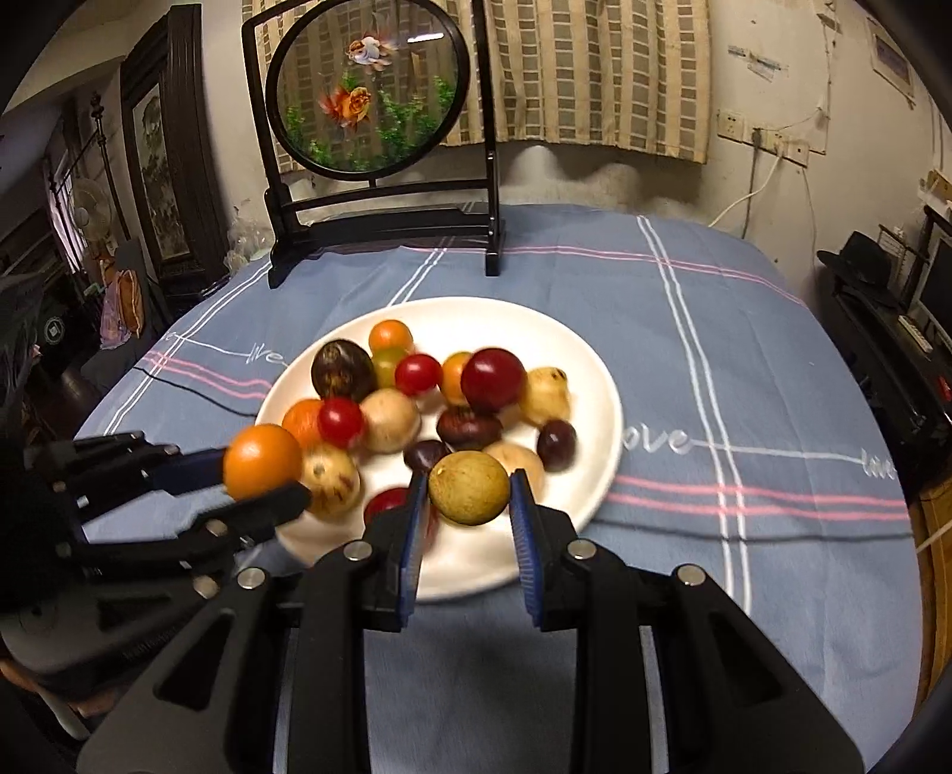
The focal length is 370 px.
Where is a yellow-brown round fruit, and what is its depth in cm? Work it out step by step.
Pixel: (467, 482)
Endpoints: (428, 488), (509, 488)
Span in pixels = 509 − 428 = 81 px
Actual span ≈ 2.5 cm
Depth = focal length × actual span ÷ span in pixels = 370 × 2.5 ÷ 81 = 11.4 cm
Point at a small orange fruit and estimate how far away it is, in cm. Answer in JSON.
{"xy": [262, 458], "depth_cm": 12.6}
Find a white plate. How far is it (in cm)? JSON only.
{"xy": [467, 560], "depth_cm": 18.1}
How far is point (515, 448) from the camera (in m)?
0.202
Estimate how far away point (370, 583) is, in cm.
7.0
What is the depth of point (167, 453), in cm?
11.8
